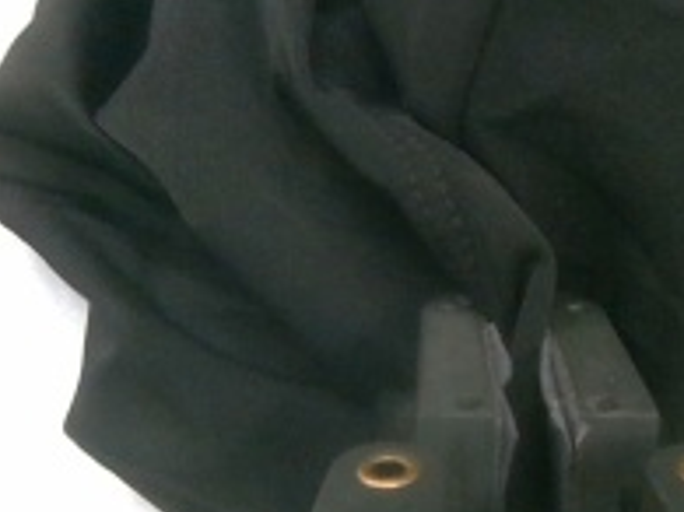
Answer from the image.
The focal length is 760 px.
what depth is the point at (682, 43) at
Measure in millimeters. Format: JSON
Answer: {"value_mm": 130}
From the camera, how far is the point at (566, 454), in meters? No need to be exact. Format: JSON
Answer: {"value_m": 0.07}
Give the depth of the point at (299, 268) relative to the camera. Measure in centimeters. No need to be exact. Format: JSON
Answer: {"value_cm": 10}
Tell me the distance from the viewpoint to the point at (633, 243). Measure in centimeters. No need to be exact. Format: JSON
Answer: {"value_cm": 12}
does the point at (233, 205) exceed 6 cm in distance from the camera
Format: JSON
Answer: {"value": true}
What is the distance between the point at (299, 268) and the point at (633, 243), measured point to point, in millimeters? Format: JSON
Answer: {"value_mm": 57}
